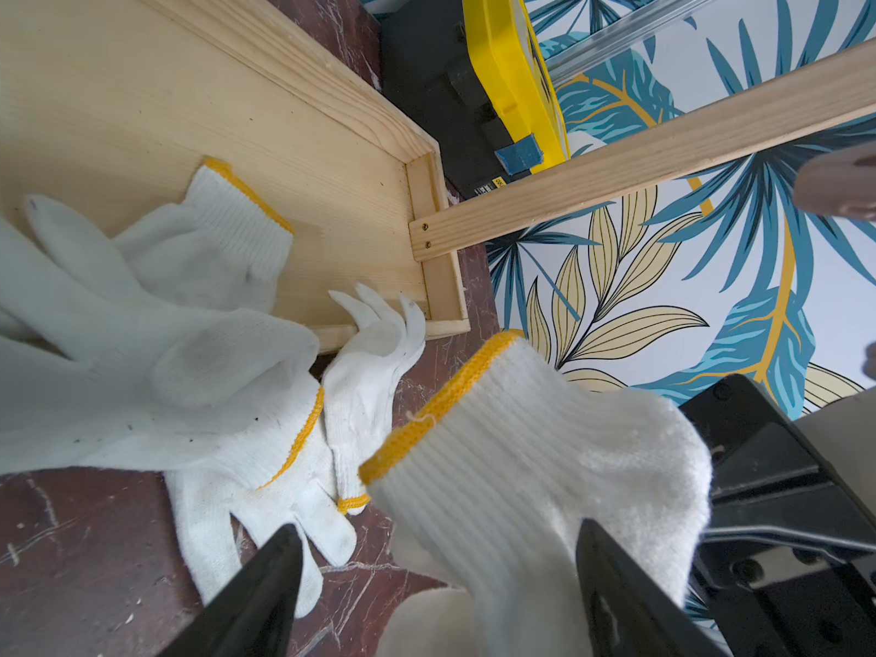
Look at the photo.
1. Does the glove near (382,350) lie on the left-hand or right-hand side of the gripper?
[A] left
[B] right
[A] left
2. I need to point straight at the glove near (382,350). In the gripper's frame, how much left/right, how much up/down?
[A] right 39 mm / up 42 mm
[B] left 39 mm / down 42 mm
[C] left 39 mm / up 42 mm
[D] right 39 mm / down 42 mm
[B] left 39 mm / down 42 mm
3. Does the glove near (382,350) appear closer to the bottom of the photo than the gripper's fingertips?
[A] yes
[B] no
[B] no
